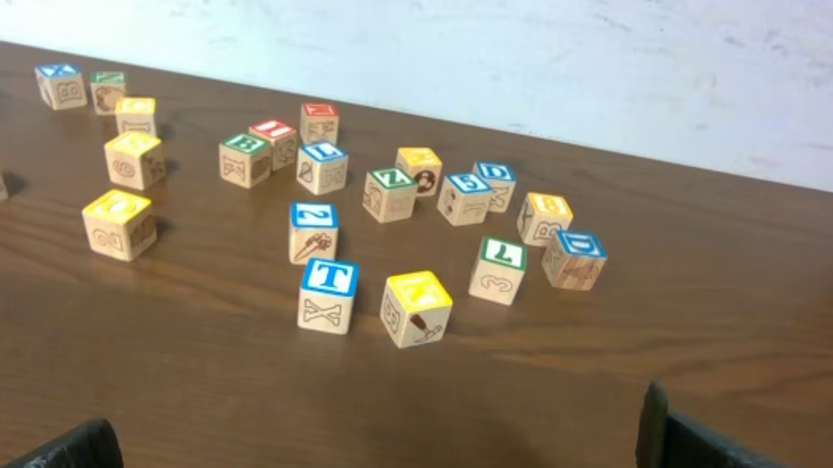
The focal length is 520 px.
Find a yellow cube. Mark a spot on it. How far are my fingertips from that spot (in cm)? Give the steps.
Where the fingertips would meet: at (373, 465), depth ≈ 9.5 cm
Yellow cube: at (416, 297), depth ≈ 28.6 cm
Ahead = object depth - fingertip depth = 28.6 - 9.5 = 19.1 cm
Right of the fingertips ≈ 2.4 cm
Down from the fingertips ≈ -2.3 cm
Distance = √(ahead² + right² + down²) = √(19.1² + 2.4² + (-2.3)²) = 19.4 cm
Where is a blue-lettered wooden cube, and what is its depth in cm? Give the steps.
Position in the image: (327, 280)
Opposite edges: (321, 330), (333, 261)
Size in pixels = √((333 - 321)² + (330 - 261)²) = 70 px
Real size ≈ 4.0 cm
Distance = focal length × real size / size in pixels = 520 × 4.0 / 70 = 29.7 cm
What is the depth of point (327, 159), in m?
0.397
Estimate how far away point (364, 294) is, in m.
0.328
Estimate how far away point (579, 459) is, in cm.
25.5
